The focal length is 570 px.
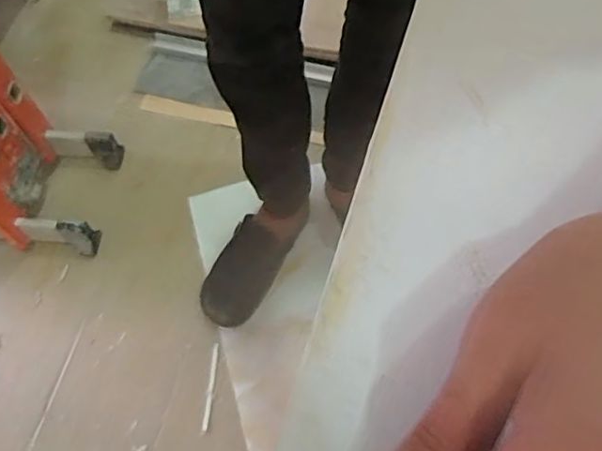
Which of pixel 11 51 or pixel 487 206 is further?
pixel 11 51

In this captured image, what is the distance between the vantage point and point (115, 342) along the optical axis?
1.03 m

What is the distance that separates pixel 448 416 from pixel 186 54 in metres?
1.32

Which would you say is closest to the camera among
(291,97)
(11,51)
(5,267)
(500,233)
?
(500,233)

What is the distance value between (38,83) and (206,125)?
0.40 m

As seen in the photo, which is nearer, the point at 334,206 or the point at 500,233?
the point at 500,233

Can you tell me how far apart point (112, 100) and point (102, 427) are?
732 mm

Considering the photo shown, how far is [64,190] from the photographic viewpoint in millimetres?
1198

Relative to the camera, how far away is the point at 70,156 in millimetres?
1294

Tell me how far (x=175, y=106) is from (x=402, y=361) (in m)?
1.19

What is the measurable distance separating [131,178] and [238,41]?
609 mm

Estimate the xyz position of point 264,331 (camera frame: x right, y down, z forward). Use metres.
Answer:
(-0.065, 0.190, 1.012)

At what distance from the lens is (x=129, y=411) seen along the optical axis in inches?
38.13

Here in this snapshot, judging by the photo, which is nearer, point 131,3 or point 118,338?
point 118,338

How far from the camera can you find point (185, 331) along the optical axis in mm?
1028

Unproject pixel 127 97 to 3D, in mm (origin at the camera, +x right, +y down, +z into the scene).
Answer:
(-392, -289, 1328)

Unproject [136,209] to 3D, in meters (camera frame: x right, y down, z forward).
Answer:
(-0.336, -0.031, 1.188)

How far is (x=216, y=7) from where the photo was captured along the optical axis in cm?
65.3

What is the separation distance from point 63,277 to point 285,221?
444mm

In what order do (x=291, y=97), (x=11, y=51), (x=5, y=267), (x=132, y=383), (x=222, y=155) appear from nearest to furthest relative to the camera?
(x=291, y=97) → (x=132, y=383) → (x=5, y=267) → (x=222, y=155) → (x=11, y=51)

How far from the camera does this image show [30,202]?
1156 mm

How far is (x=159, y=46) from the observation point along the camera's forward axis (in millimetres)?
1358

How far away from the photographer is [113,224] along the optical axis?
1.17 m
